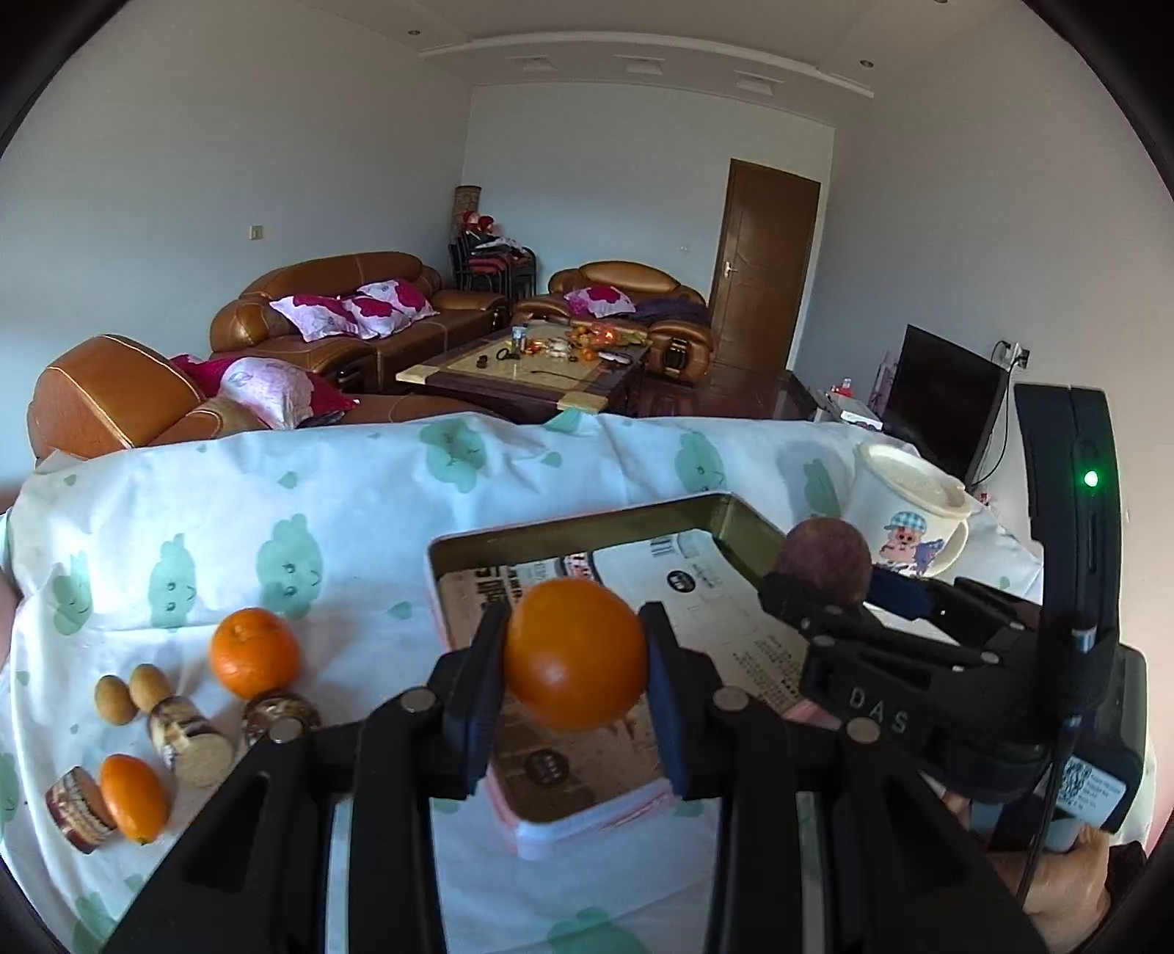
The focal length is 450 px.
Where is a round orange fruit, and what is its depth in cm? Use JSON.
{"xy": [577, 657], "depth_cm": 9.3}
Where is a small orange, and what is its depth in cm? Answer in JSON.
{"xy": [254, 657], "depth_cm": 15.5}
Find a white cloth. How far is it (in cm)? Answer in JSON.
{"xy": [320, 525], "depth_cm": 23.6}
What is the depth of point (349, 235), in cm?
254.8
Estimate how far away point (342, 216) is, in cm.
240.0
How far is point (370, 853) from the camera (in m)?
0.041
